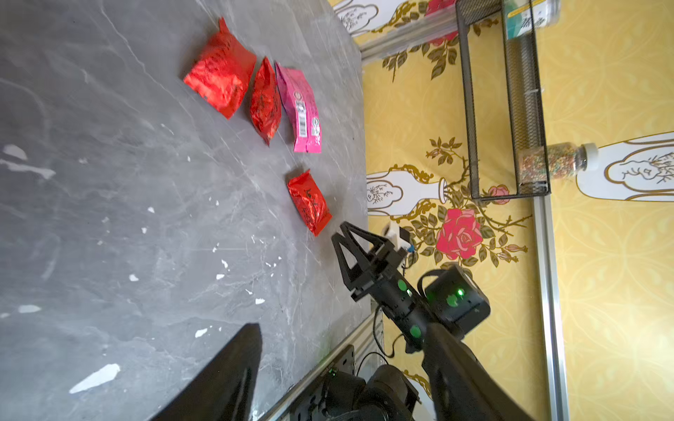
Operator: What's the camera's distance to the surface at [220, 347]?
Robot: 10.4 inches
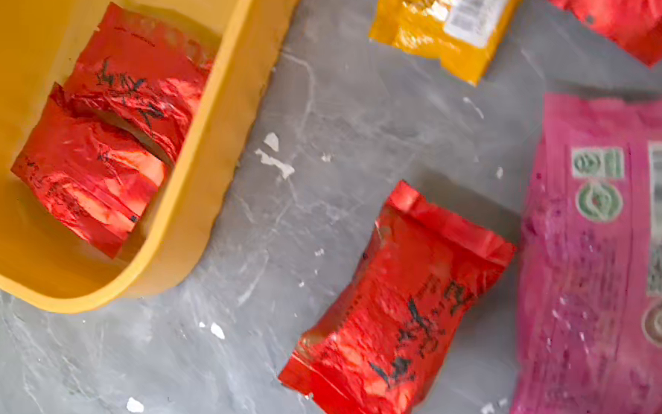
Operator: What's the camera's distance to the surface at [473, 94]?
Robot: 9.8 inches
